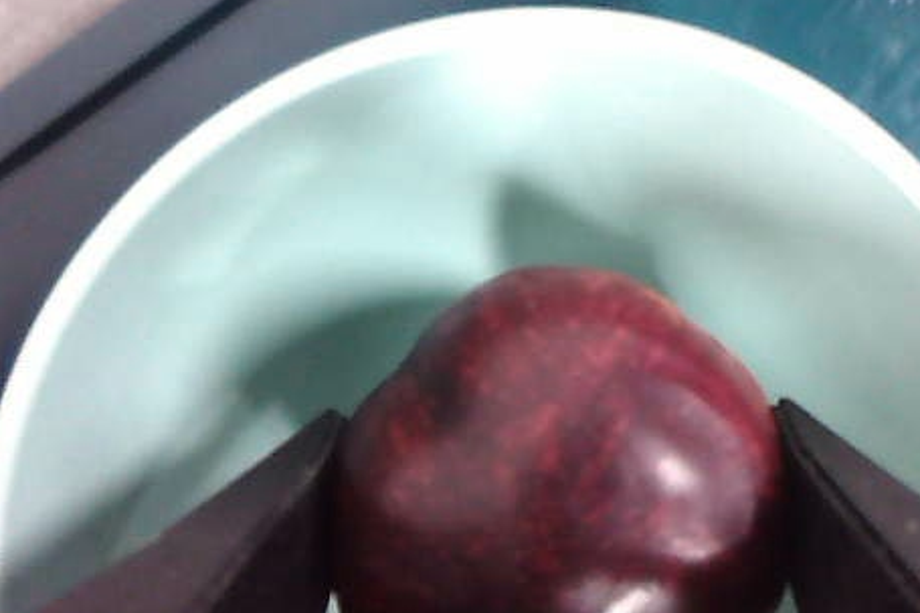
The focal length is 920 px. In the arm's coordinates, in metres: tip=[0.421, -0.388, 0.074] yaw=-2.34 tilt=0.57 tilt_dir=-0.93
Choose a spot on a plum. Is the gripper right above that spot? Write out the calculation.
Plum: pixel (567, 484)
Where the gripper would land: (570, 432)
Offset right in the picture ~ -0.004 m
Offset up in the picture ~ -0.005 m
Picture right, in the arm's axes = (cos(yaw), sin(yaw)) = (cos(-2.34), sin(-2.34)) = (-0.696, -0.718)
Picture up, in the arm's axes = (-sin(yaw), cos(yaw)) = (0.718, -0.696)
Move = offset right * picture right + offset up * picture up = -0.004 * (-0.696, -0.718) + (-0.005) * (0.718, -0.696) = (-0.001, 0.006) m
Target = tip + move = (0.421, -0.388) + (-0.001, 0.006) = (0.420, -0.382) m
Distance to move = sqrt((-0.001)**2 + 0.006**2) = 0.006 m
Lined up (within 0.02 m)? 0.006 < 0.02, so yes
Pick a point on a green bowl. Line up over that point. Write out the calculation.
Green bowl: pixel (164, 270)
Where the gripper would land: (570, 432)
Offset right in the picture ~ -0.051 m
Offset up in the picture ~ 0.019 m
Picture right, in the arm's axes = (cos(yaw), sin(yaw)) = (cos(-2.34), sin(-2.34)) = (-0.696, -0.718)
Picture up, in the arm's axes = (-sin(yaw), cos(yaw)) = (0.718, -0.696)
Move = offset right * picture right + offset up * picture up = -0.051 * (-0.696, -0.718) + 0.019 * (0.718, -0.696) = (0.049, 0.023) m
Target = tip + move = (0.421, -0.388) + (0.049, 0.023) = (0.470, -0.365) m
Distance to move = sqrt(0.049**2 + 0.023**2) = 0.054 m
Lined up already (within 0.02 m)? 0.054 >= 0.02, so no
